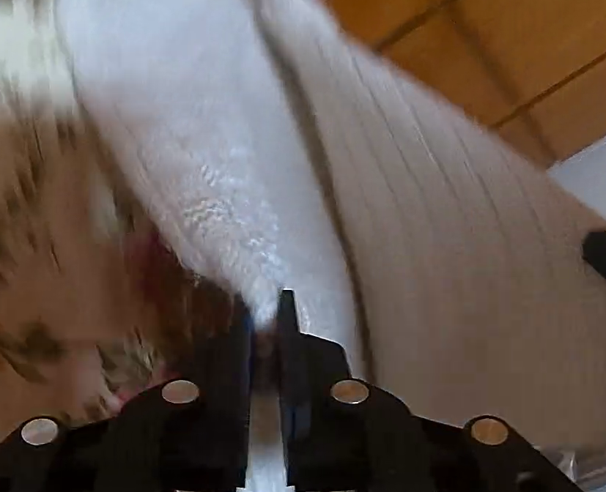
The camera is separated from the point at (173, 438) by 7 cm.
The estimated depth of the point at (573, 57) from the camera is 64 cm.
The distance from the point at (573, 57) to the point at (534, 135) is 23 cm.
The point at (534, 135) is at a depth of 85 cm.
